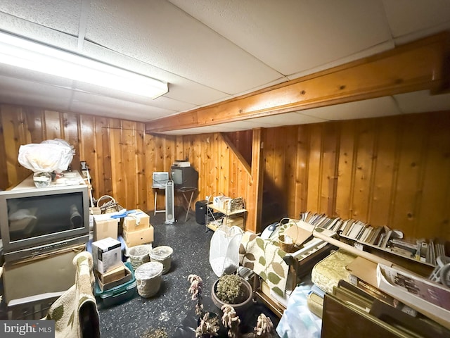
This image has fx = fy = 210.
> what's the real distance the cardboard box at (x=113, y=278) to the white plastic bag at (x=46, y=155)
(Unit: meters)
Approximately 1.29 m.
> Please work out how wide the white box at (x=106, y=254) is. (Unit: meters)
About 0.27 m, judging by the image.
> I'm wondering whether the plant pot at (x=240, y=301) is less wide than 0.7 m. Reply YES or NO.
YES
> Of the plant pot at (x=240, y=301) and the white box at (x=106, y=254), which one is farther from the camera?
The white box is deeper.
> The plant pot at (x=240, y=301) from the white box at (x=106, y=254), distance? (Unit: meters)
Estimated: 1.24 m.
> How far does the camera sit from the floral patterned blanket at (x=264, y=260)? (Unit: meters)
Maybe 1.80 m.
